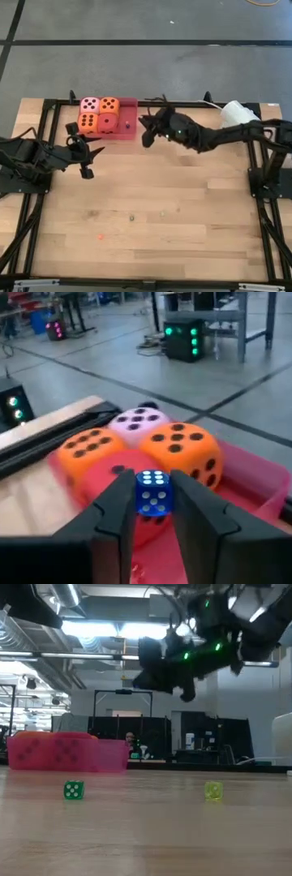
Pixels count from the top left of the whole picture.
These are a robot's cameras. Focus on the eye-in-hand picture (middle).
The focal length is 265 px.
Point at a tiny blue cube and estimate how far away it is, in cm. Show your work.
Pixel: (154, 493)
Edge pixels: (154, 470), (154, 517)
Size in the image = 517 - 470 = 47 px
Real size ≈ 1.9 cm
Depth = focal length · real size / size in the image = 265 · 1.9 / 47 = 10.7 cm
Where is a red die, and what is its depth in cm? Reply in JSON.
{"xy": [114, 467], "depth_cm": 29.2}
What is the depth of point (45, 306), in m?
5.798
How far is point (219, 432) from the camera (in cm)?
194.5
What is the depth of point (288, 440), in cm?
171.3
